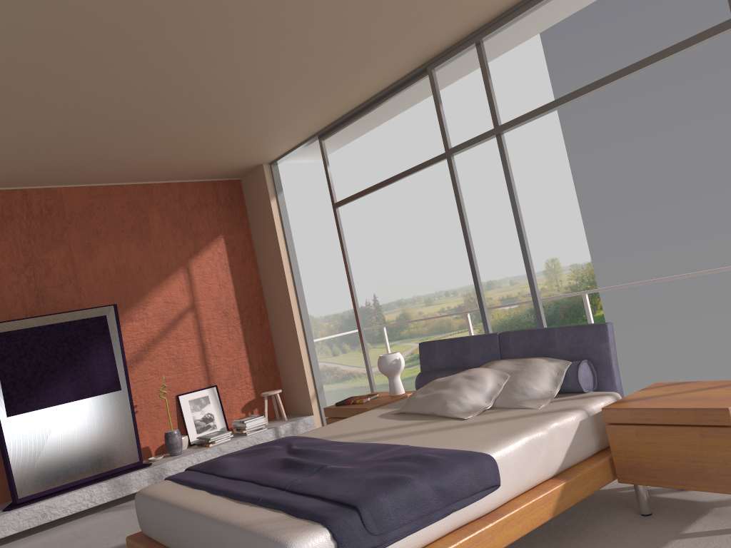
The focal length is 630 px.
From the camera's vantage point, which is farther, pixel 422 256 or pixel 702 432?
pixel 422 256

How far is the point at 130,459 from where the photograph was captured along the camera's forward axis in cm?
590

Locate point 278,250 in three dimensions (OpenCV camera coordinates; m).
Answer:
(-0.99, -0.27, 7.17)

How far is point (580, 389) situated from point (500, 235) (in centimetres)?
2071

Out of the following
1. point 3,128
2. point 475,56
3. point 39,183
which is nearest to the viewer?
point 3,128

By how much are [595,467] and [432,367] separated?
6.04 feet

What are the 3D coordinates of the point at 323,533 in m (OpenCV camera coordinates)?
(-0.15, 0.94, 2.30)

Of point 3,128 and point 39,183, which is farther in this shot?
point 39,183

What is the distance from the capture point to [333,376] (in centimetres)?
2391

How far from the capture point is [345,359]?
2393 cm

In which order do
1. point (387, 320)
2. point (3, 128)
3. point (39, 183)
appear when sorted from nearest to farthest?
point (3, 128)
point (39, 183)
point (387, 320)

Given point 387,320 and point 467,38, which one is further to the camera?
point 387,320

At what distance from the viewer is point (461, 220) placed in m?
5.06

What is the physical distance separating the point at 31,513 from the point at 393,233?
19509 mm

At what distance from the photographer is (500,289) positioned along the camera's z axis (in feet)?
78.1

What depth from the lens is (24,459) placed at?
17.7 ft

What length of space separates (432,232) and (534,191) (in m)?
4.12

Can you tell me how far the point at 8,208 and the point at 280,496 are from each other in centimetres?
481

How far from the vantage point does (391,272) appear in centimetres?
2401

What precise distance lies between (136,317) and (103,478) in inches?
65.0

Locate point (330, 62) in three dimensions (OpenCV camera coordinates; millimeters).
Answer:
(-263, -1577, 4716)

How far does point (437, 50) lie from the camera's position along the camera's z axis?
4.92 metres

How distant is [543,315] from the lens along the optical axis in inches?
183
